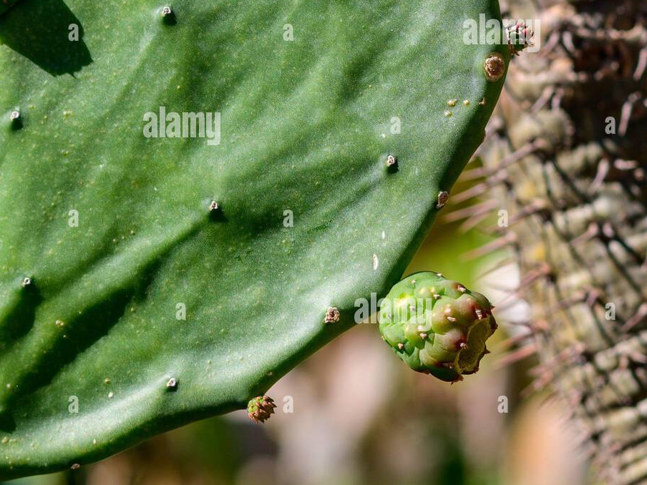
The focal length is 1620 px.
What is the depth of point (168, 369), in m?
0.493
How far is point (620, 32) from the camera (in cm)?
59.8
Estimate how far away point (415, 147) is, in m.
0.480
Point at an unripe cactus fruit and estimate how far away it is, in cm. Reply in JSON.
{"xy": [436, 325], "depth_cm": 44.5}
